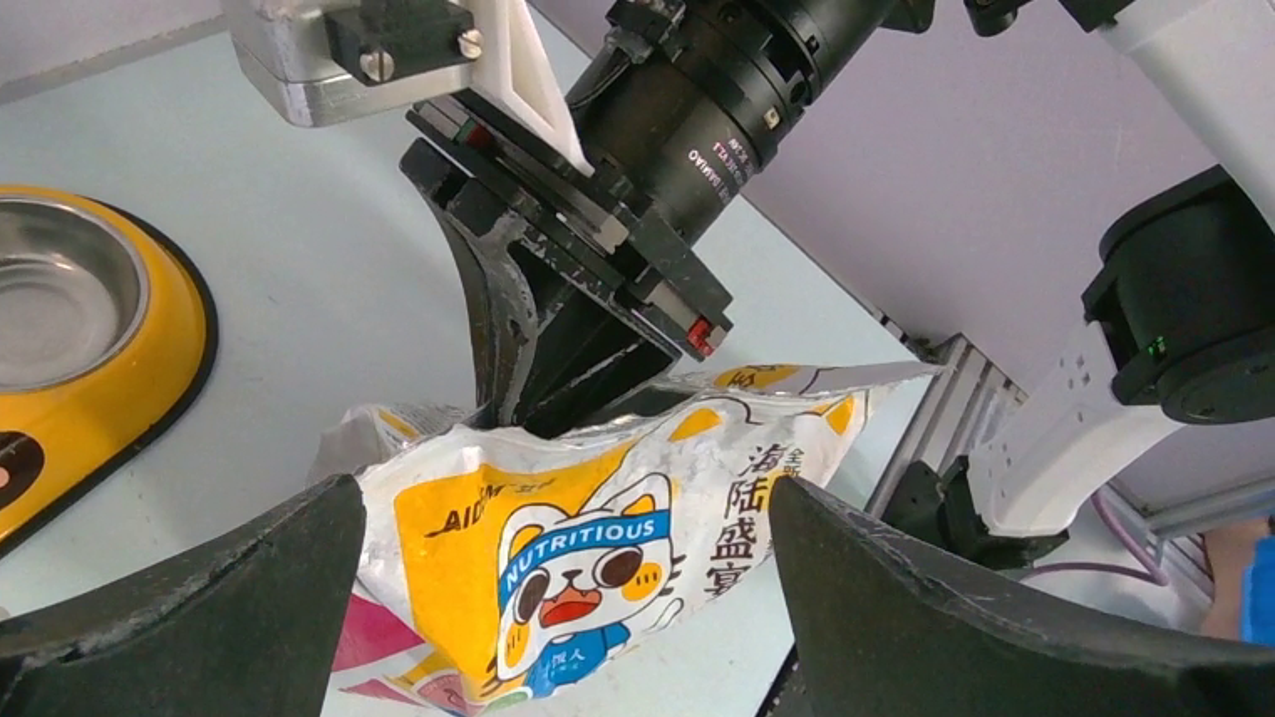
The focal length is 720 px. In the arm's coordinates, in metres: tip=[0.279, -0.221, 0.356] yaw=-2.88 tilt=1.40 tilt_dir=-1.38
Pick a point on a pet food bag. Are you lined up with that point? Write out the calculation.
Pet food bag: at (547, 545)
Spot straight below the gripper: (425, 630)
Offset right in the image ≈ 0.050 m
Offset up in the image ≈ 0.040 m
Image right, in the arm's axes = (cos(yaw), sin(yaw)) = (cos(-2.88), sin(-2.88)) = (-0.966, -0.259)
Image up, in the arm's axes = (-sin(yaw), cos(yaw)) = (0.259, -0.966)
Move = offset right * image right + offset up * image up = 0.050 * (-0.966, -0.259) + 0.040 * (0.259, -0.966) = (-0.038, -0.052) m
New position = tip + move = (0.279, -0.221) + (-0.038, -0.052) = (0.241, -0.273) m
Distance to move = sqrt((-0.038)^2 + (-0.052)^2) = 0.064 m
Lined up (within 0.02 m)? 0.064 >= 0.02, so no
